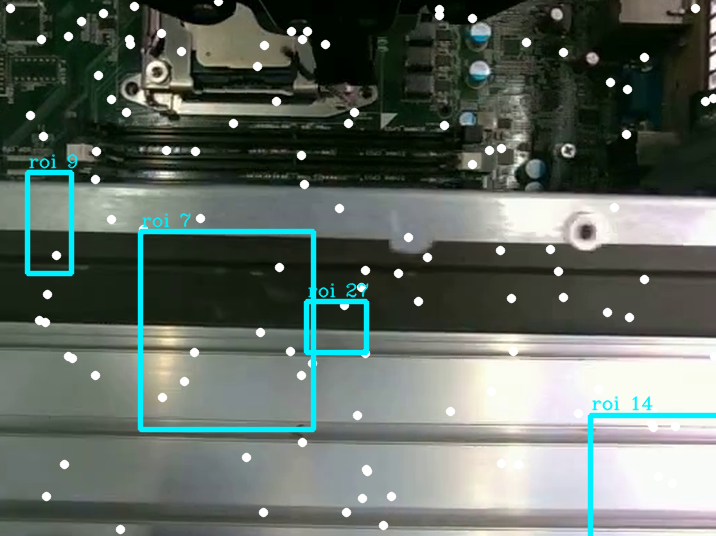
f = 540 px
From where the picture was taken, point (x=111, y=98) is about 8.7 inches away.
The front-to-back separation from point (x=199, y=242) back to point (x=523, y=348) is 7.0 inches.
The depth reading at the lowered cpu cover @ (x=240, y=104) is 8.6 inches.
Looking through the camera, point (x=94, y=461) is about 9.9 inches away.
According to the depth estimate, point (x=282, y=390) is 10.0 inches from the camera.
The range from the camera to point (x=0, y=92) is 8.8 inches.
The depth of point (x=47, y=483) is 9.9 inches.
